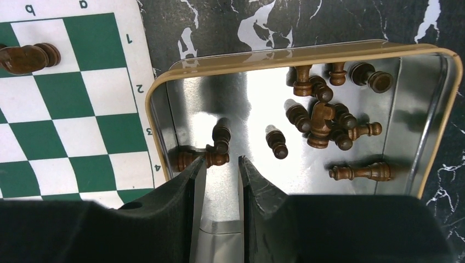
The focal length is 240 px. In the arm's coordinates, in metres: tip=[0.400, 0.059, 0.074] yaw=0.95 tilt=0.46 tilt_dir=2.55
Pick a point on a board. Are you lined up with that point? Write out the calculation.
Board: pixel (79, 155)
Going straight down, the gripper lands at: (223, 131)
Error right in the picture: about -0.130 m
Error up in the picture: about -0.026 m
Picture right, in the arm's axes = (cos(yaw), sin(yaw)) = (cos(0.95), sin(0.95)) = (0.582, 0.813)
Picture up, in the arm's axes = (-sin(yaw), cos(yaw)) = (-0.813, 0.582)
Move = error right * picture right + error up * picture up = -0.130 * (0.582, 0.813) + (-0.026) * (-0.813, 0.582) = (-0.055, -0.121) m
Target = tip + move = (0.400, 0.059) + (-0.055, -0.121) = (0.345, -0.062) m
Distance to move = sqrt((-0.055)^2 + (-0.121)^2) = 0.133 m
Lined up (within 0.02 m)? 0.133 >= 0.02, so no
